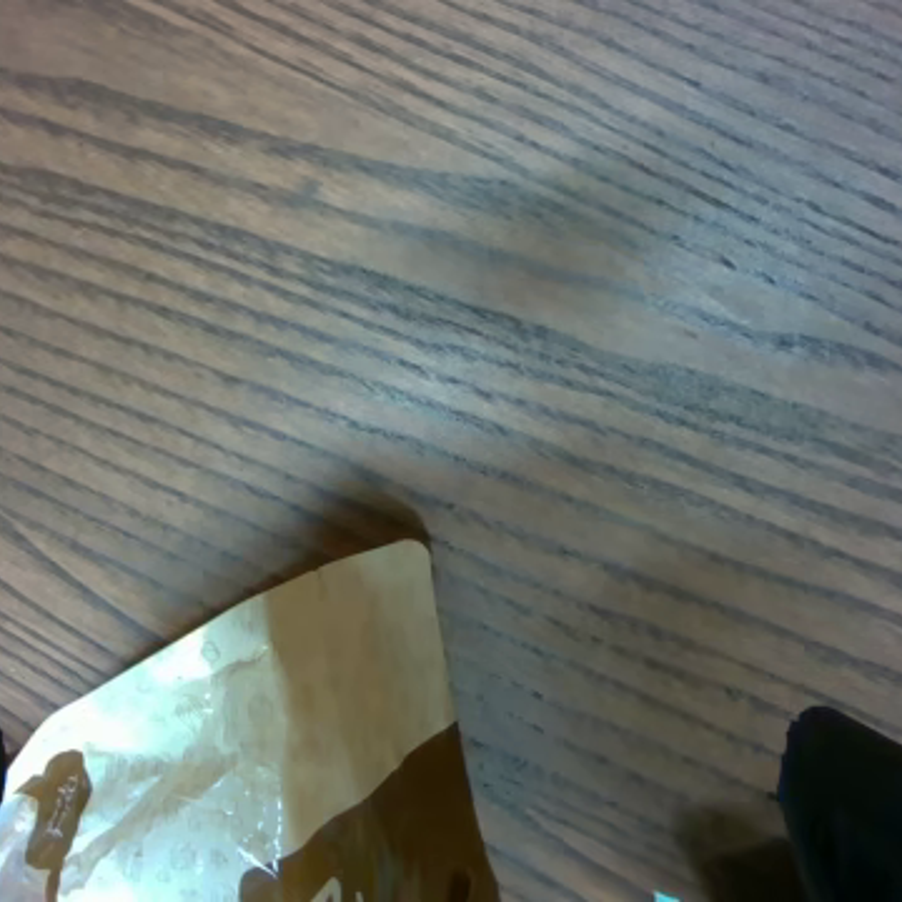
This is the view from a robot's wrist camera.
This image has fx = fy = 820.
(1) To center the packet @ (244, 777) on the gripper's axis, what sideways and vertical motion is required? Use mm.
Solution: Left 27 mm and down 42 mm.
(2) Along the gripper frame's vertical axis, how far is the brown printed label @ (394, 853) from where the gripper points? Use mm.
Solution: Down 61 mm.
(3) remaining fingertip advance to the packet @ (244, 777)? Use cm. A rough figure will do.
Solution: About 3 cm.
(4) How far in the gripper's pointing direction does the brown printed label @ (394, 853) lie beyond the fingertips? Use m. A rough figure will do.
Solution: About 0.03 m.
